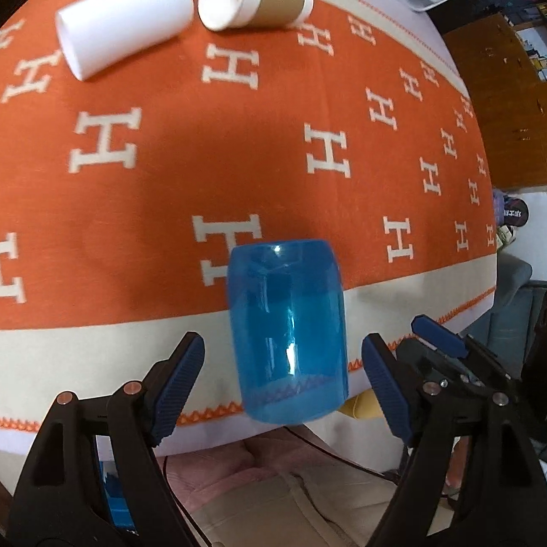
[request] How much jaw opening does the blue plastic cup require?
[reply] 70 millimetres.
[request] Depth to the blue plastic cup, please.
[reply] 140 millimetres.
